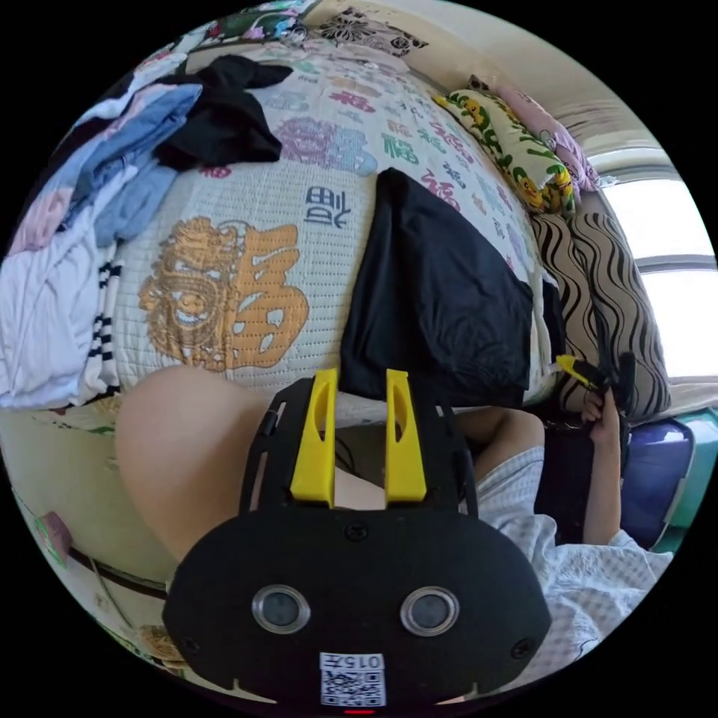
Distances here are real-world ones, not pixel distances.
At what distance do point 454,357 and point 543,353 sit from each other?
55.8cm

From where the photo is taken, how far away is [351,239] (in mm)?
250

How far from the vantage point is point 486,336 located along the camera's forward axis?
365 millimetres

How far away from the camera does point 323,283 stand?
0.767ft

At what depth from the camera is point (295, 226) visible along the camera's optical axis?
217 mm

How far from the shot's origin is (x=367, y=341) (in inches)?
9.90

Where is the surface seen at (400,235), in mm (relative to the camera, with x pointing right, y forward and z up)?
(56, 270, 192)

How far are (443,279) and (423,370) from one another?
15.0 centimetres

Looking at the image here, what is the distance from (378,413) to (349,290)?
0.575 feet

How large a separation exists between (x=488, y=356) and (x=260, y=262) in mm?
407

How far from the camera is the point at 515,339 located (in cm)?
41.9

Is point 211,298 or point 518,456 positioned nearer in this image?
point 211,298

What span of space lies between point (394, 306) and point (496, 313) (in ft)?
0.904

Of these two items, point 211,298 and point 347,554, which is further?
point 211,298

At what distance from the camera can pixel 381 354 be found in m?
0.261

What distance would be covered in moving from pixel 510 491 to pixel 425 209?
55.3 cm

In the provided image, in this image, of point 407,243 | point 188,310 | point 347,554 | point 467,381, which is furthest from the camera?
point 467,381

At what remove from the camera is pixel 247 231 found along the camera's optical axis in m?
0.193

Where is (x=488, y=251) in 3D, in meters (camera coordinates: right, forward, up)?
(0.276, 0.369, 0.251)

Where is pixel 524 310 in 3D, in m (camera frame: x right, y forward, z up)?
(0.426, 0.441, 0.146)

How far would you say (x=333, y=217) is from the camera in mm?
238

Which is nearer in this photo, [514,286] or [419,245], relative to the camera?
[419,245]

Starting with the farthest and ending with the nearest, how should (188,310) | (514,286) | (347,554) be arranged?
(514,286) → (188,310) → (347,554)
